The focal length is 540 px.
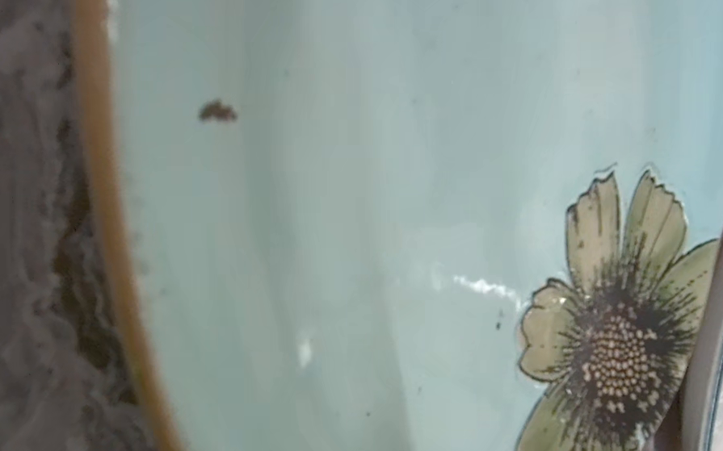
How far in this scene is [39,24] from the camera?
6.6cm

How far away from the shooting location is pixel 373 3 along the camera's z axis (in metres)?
0.09

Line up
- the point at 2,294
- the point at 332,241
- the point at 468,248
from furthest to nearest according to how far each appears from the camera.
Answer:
the point at 468,248
the point at 332,241
the point at 2,294

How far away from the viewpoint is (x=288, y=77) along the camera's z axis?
80 millimetres

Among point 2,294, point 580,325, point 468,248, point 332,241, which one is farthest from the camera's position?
point 580,325

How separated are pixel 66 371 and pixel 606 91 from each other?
134mm

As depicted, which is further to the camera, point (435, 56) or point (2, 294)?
point (435, 56)

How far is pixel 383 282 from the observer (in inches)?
3.88

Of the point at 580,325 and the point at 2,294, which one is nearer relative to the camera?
the point at 2,294

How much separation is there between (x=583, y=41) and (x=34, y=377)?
0.421 feet

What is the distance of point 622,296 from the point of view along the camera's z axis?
0.537ft

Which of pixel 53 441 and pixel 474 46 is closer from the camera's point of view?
pixel 53 441

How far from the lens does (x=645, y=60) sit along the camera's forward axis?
5.98 inches

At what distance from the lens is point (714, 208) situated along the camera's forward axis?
0.18m

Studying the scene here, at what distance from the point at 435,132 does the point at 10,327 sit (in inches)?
2.91

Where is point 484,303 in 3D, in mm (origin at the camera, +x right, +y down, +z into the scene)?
(27, 17, 121)

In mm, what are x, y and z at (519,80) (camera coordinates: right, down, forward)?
(32, -27, 120)

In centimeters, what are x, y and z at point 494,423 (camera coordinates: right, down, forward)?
(3.2, 4.5, 12.9)

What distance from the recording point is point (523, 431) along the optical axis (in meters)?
0.14

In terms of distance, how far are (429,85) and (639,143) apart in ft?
0.29

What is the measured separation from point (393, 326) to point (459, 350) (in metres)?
0.02

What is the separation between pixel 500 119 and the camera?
11.7cm

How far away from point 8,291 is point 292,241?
0.04 meters
